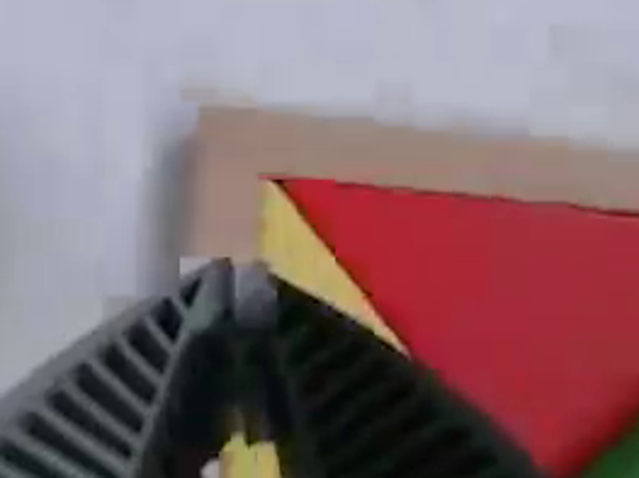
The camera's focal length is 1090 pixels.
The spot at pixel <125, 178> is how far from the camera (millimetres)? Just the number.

165

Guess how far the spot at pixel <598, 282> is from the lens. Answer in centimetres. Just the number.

16.6

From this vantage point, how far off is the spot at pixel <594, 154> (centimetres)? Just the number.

16.6

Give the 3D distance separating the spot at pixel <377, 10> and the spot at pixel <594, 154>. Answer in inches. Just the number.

1.6

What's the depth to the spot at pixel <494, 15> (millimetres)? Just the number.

173

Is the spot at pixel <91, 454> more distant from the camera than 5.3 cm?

yes

